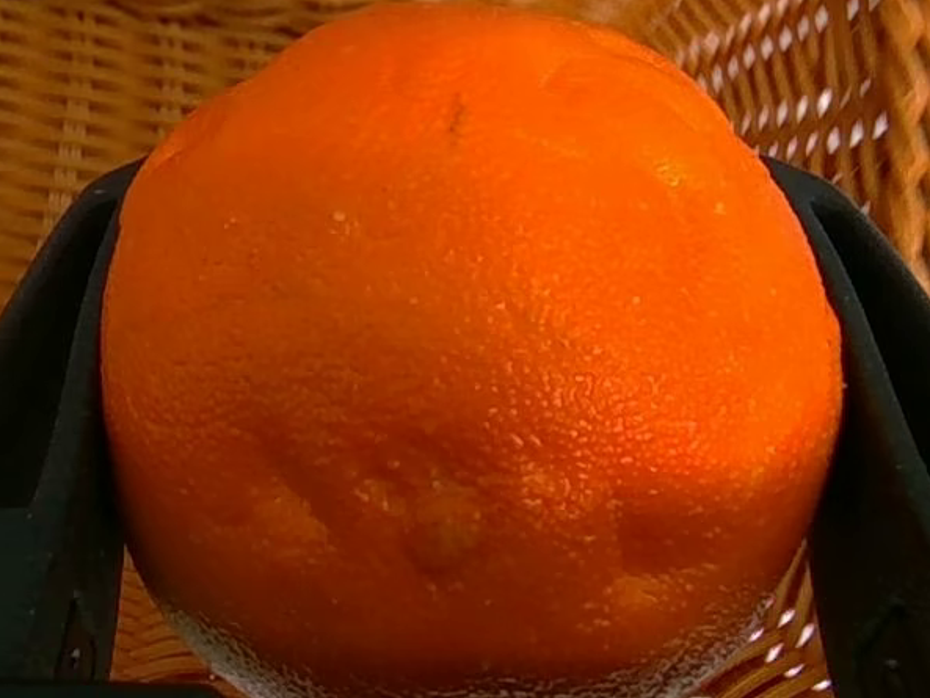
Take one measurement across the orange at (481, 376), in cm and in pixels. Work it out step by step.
Real size: about 6.6 cm
Opposite edges: (106, 412), (838, 343)
Size in the image = sqrt((838 - 106)^2 + (412 - 343)^2) = 735 px
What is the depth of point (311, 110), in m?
0.09
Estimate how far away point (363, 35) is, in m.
0.10
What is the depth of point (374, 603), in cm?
8.2
